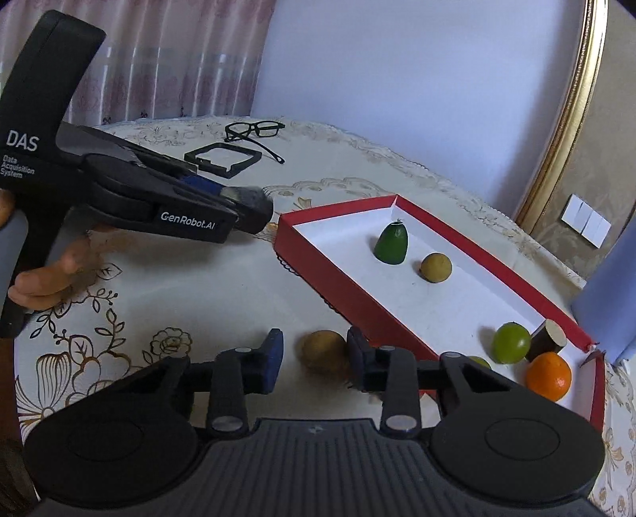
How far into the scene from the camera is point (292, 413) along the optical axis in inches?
5.67

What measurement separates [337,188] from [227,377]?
36.7 cm

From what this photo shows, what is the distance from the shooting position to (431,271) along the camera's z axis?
26.4 cm

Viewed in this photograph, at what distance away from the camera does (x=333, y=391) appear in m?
0.16

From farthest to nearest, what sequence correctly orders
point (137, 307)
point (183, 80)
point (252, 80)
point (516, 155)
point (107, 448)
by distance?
point (252, 80) → point (183, 80) → point (516, 155) → point (137, 307) → point (107, 448)

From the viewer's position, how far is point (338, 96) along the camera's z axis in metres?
1.02

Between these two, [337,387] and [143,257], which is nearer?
[337,387]

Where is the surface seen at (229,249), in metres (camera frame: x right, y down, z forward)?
(-0.071, -0.013, 0.242)

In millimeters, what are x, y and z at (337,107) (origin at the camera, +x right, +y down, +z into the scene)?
(92, -611, 1038)

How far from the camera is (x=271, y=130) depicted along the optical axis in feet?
1.94

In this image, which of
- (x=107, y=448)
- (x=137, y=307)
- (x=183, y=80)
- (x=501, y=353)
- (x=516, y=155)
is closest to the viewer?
(x=107, y=448)

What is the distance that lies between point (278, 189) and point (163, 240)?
0.17 metres

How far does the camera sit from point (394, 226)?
27.4 cm

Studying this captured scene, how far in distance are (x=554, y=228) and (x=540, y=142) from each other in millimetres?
277

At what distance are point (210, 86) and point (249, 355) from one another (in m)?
1.35

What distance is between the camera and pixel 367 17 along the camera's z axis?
81.2cm

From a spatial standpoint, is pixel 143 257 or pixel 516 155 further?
pixel 516 155

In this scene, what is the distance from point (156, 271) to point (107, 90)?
1.03 m

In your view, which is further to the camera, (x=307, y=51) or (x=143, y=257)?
(x=307, y=51)

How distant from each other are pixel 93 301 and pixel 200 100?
1252 millimetres

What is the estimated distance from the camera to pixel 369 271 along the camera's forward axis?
0.27 m

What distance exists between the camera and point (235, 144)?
48.5cm

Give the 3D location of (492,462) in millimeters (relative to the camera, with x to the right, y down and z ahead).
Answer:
(33, 37, 39)
